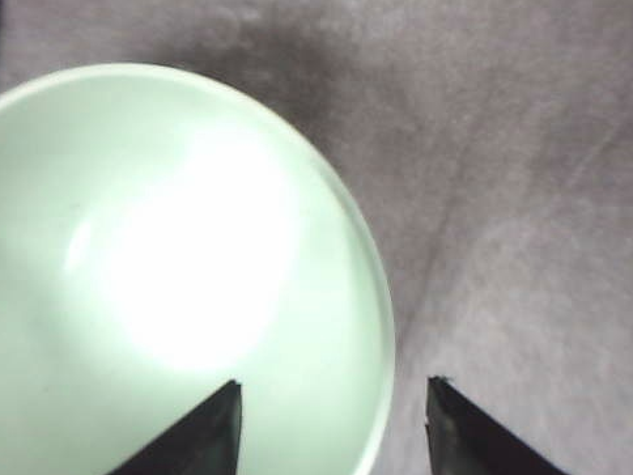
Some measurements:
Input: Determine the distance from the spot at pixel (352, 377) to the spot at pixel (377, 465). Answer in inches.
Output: 2.1 inches
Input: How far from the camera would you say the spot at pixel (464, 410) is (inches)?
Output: 4.2 inches
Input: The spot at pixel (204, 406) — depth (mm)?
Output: 111 millimeters
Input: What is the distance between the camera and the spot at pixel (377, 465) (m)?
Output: 0.195 meters
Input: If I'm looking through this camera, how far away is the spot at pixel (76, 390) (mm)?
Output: 206 millimeters
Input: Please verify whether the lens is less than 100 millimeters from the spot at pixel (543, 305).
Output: No
